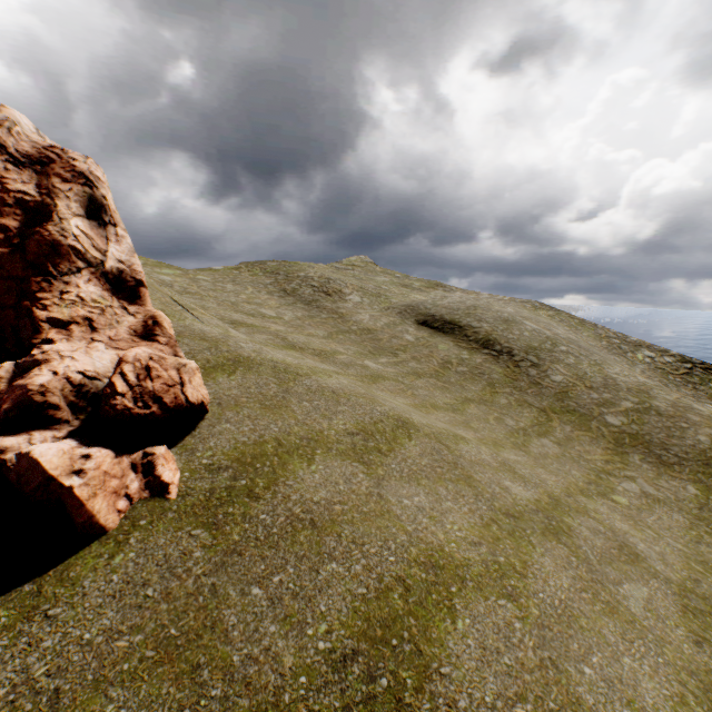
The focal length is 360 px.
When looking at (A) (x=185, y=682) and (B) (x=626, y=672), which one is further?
(B) (x=626, y=672)

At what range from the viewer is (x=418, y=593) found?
4.75 metres

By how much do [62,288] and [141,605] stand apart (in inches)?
243

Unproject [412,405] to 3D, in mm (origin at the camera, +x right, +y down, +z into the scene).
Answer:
(2340, 2062, 14828)

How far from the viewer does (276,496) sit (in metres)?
5.55

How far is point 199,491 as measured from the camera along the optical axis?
5.35 meters

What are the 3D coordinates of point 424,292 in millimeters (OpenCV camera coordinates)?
(8973, -8389, 46688)

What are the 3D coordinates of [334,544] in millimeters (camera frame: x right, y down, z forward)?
(-308, 2679, 5059)

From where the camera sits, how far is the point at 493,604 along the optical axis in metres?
4.97

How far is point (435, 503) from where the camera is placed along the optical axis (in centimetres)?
679

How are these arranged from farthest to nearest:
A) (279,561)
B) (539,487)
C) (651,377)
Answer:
(651,377)
(539,487)
(279,561)

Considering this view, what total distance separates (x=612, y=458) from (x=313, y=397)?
1422 cm

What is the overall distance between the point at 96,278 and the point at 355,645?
28.0ft

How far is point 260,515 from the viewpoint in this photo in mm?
5223

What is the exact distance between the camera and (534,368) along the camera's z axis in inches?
846

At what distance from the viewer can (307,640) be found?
402 centimetres

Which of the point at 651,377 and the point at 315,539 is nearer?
the point at 315,539

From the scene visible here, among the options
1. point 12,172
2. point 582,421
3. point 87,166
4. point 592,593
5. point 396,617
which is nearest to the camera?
point 396,617

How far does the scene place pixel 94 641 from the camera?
369 cm

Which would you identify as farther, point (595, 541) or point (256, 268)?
point (256, 268)

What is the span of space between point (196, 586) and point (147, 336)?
515 cm

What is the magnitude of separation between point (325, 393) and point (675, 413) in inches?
770

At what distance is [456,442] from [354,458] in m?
4.39
